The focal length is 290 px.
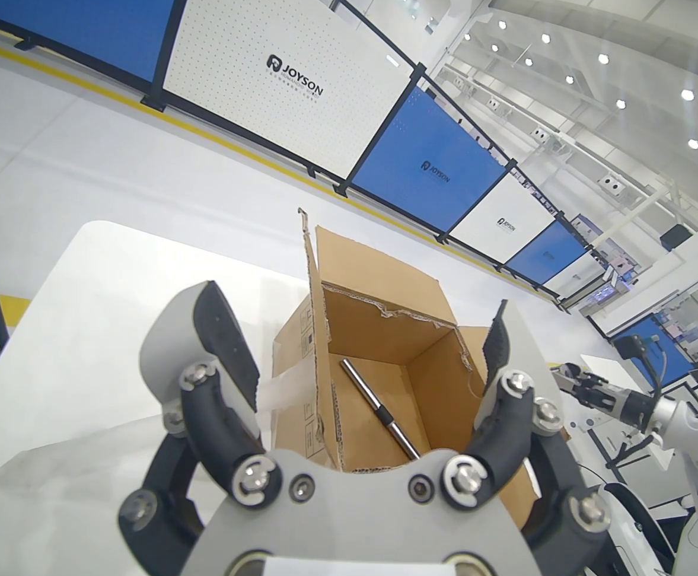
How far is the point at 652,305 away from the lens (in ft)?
13.656

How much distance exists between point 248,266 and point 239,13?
1.895 meters

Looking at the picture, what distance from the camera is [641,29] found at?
3279mm

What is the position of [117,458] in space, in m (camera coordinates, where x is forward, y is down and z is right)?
(0.283, 0.176, -0.239)

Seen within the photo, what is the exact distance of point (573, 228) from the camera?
322.7cm

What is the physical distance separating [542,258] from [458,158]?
2.157 m

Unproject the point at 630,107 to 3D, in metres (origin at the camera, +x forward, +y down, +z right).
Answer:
(4.344, -3.214, 4.951)

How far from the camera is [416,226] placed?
309.5 cm

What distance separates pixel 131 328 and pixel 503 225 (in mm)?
3527

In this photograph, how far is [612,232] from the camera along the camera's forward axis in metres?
4.522

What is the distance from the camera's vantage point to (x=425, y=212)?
2914 millimetres

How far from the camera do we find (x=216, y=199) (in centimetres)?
158.9

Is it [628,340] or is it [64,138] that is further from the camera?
[64,138]

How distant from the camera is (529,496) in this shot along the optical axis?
1.115 feet

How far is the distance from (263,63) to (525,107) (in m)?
5.985

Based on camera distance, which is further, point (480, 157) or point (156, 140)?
point (480, 157)

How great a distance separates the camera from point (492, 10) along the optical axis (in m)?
4.791

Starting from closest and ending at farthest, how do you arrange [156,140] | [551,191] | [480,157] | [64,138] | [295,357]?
[295,357]
[64,138]
[156,140]
[480,157]
[551,191]

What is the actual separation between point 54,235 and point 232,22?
1.543 metres

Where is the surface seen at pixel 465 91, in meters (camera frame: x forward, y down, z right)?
(5.898, -4.274, 2.509)

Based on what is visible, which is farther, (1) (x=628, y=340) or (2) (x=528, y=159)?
(2) (x=528, y=159)

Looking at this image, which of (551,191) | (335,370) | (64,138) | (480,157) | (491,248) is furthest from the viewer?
(551,191)

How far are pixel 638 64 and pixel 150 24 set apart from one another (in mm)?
6381
